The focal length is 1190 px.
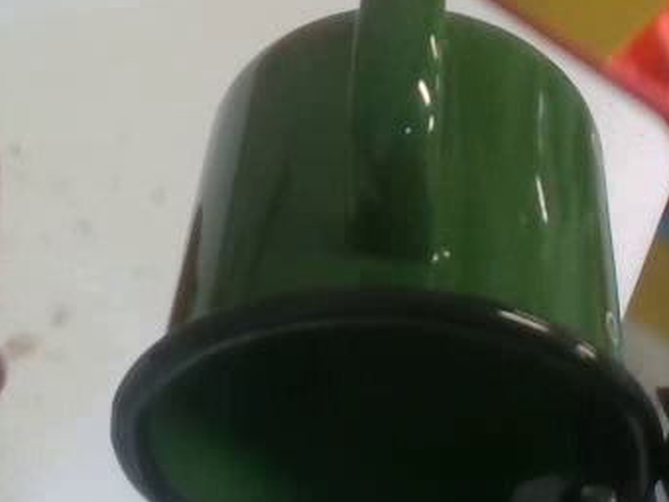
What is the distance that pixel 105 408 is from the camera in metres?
0.482

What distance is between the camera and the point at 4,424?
46.8 cm

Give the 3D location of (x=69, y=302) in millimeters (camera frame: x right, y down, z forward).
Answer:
(-107, 21, 495)

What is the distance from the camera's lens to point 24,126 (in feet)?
1.703

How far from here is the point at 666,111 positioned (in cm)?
99.3

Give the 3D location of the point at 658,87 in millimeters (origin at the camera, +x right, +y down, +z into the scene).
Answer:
(274, -139, 996)

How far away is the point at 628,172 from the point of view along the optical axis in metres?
0.631

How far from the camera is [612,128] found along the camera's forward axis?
642 mm

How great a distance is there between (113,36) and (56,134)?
2.33 inches

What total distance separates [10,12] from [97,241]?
113 mm

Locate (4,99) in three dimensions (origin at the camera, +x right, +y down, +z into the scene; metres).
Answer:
(-0.139, -0.064, 0.521)

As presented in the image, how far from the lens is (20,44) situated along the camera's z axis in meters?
0.534

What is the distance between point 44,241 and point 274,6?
17.3 centimetres

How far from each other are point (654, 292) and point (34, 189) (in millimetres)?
852

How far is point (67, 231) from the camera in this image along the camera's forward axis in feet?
1.665

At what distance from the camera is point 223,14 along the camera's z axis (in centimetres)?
58.0
